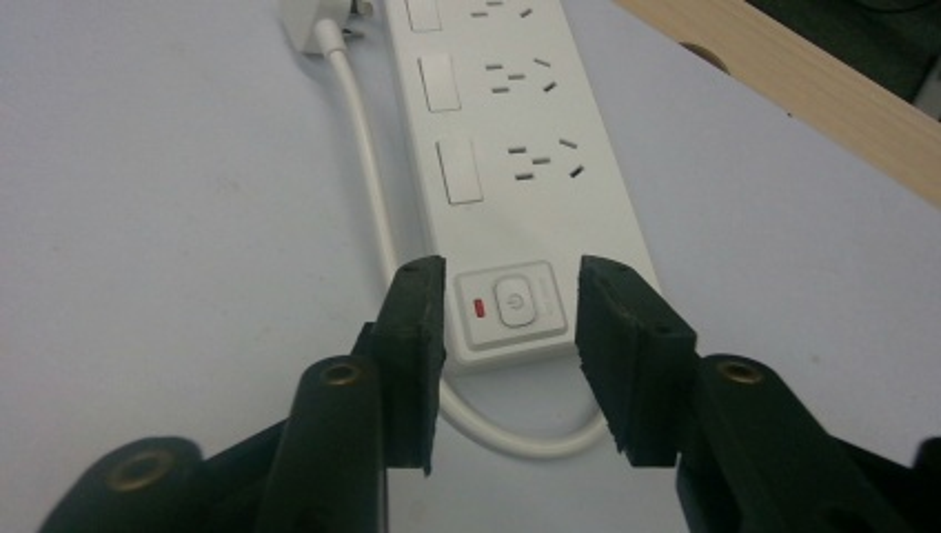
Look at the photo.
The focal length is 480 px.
### Checking: how far is the power button @ 513,294 from the power strip @ 520,183 in m? Tell me briefly.
Approximately 0.048 m.

### What would a ruler say the power button @ 513,294 is, lengthwise in m? Tell me briefly.
0.019 m or so.

### Width across the power button @ 513,294, please. In m, please. Tell me briefly.
Best guess: 0.013 m.

### Say the depth of the power button @ 513,294. In m, please. Tell me briefly.
I'd say 0.179 m.

